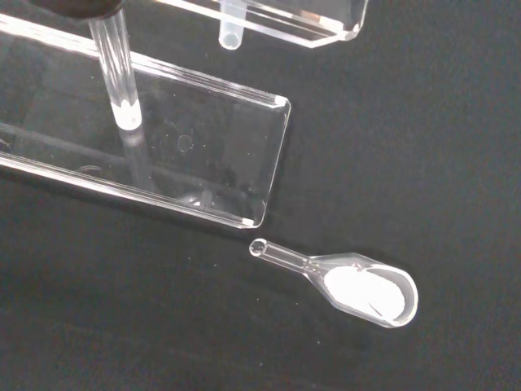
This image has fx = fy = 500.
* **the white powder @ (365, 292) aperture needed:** 2.4 cm
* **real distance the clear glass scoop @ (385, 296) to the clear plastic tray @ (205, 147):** 14.9 cm
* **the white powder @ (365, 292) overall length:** 5.2 cm
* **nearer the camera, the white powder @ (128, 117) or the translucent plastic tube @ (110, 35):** The translucent plastic tube
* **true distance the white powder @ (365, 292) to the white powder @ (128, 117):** 18.1 cm
